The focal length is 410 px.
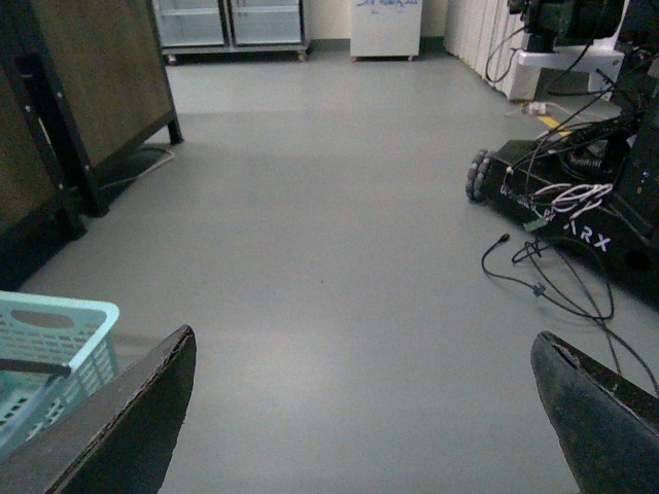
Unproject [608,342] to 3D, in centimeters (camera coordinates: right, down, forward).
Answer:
(52.5, 17.0, 76.7)

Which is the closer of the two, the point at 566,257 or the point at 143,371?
the point at 143,371

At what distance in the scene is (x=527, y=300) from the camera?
876 millimetres

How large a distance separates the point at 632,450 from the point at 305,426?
0.631 m

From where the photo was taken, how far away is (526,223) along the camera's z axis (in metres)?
1.017

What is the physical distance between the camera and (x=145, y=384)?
0.076 metres

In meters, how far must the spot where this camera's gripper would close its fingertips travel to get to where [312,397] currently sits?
0.631

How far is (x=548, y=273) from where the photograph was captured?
951 millimetres

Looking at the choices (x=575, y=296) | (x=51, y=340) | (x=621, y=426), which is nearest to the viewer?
(x=621, y=426)

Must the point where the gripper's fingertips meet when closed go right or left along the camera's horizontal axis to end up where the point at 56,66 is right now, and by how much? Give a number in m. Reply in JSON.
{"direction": "left", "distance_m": 0.701}

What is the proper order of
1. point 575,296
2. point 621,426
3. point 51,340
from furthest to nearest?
1. point 575,296
2. point 51,340
3. point 621,426

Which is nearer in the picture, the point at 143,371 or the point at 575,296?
the point at 143,371

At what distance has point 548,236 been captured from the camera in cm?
99.4

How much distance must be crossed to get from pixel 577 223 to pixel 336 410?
679mm

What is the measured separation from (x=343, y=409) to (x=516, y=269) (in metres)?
0.552

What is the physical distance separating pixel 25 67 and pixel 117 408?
123.5 centimetres

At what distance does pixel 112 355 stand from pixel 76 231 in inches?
25.71

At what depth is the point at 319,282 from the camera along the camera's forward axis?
3.089 ft

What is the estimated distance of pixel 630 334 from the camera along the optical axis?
76.5cm

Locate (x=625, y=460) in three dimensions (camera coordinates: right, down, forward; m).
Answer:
(0.053, 0.037, 0.073)

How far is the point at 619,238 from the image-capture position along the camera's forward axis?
0.828 meters

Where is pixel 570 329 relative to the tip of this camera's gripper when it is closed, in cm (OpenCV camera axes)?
(46.4, 13.0, 69.7)

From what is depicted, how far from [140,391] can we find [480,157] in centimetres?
121.9

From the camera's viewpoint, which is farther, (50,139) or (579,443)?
(50,139)

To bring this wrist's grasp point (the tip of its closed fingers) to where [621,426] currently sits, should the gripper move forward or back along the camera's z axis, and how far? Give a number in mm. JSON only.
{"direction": "back", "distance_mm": 27}

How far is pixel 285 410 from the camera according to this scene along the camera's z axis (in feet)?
2.199

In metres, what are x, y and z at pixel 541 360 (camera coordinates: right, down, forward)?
(0.050, 0.026, 0.096)
